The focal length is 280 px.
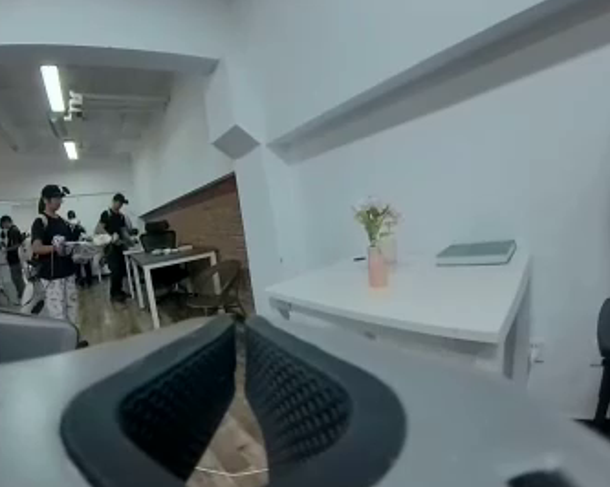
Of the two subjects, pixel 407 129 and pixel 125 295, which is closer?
pixel 407 129

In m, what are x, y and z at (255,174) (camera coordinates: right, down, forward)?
(-0.316, -0.446, 1.746)

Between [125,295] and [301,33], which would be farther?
[125,295]

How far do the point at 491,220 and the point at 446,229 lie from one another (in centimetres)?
18.8

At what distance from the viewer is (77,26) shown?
89.9cm

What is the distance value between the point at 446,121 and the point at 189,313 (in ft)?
9.365

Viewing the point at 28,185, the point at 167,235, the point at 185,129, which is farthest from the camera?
the point at 28,185

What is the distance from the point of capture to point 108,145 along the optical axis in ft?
14.821

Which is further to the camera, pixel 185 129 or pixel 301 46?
pixel 185 129

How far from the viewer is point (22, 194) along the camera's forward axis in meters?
3.950

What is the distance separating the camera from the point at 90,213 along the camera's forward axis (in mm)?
4840

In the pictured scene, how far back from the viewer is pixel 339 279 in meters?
1.104

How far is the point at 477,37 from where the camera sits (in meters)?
0.730

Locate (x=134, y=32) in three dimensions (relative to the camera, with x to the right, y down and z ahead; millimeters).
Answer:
(-985, -1256, 1124)

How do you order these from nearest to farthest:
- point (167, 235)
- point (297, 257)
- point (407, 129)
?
point (407, 129), point (297, 257), point (167, 235)

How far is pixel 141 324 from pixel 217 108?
2.407 m

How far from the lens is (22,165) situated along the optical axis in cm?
386.4

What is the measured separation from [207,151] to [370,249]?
2095 millimetres

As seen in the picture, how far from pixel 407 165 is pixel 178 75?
3.004 meters

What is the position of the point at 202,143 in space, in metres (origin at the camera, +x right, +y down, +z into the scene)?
(-1.008, -0.985, 2.484)

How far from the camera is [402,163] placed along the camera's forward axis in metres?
1.213

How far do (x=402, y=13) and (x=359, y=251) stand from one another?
3.667 feet

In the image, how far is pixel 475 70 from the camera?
34.40 inches
